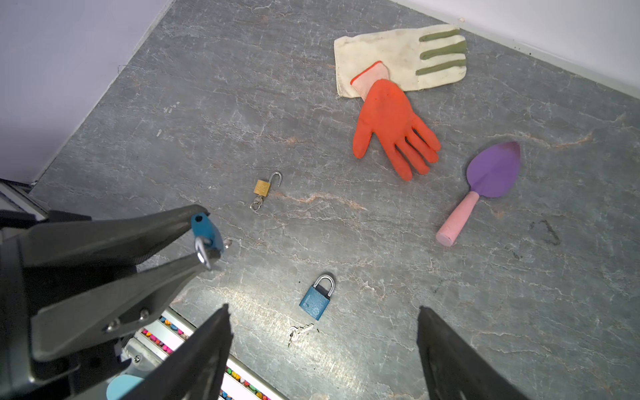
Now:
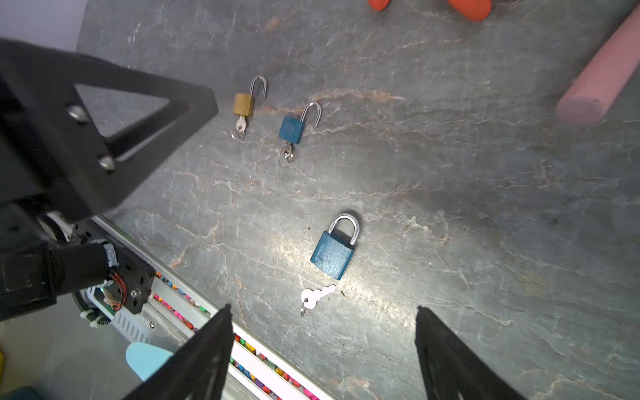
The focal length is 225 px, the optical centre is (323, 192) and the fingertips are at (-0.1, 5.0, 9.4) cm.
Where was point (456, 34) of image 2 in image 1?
[395, 182]
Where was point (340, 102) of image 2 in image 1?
[329, 202]
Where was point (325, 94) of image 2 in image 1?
[321, 195]
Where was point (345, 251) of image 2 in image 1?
[324, 300]
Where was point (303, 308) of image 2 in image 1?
[288, 341]
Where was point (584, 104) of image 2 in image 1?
[445, 238]
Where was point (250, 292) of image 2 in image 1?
[245, 329]
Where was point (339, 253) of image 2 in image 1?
[320, 301]
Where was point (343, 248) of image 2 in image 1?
[323, 298]
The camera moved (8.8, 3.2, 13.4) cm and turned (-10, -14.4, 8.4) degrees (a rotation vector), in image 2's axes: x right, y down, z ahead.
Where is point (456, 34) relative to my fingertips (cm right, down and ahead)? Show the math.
Same point in image 1: (395, 182)
Lens distortion: small, but non-square pixels can throw off triangulation
Depth by eye ≈ 21.2 cm
Right of the camera ≈ 12.5 cm
Down from the camera ≈ -14.0 cm
From the fingertips = (right, down, depth) − fingertips = (12.5, -14.0, 21.2) − (-0.1, 5.0, 9.4) = (12.6, -19.0, 11.8) cm
Between the fingers? no
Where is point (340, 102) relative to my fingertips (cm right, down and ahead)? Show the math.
Same point in image 1: (329, 202)
Lens distortion: small, but non-square pixels can throw off triangulation
Depth by eye ≈ 24.7 cm
Right of the camera ≈ 1.9 cm
Down from the camera ≈ -9.3 cm
From the fingertips = (right, down, depth) − fingertips = (1.9, -9.3, 24.7) − (-0.1, 5.0, 9.4) = (2.0, -14.3, 15.3) cm
Between the fingers? no
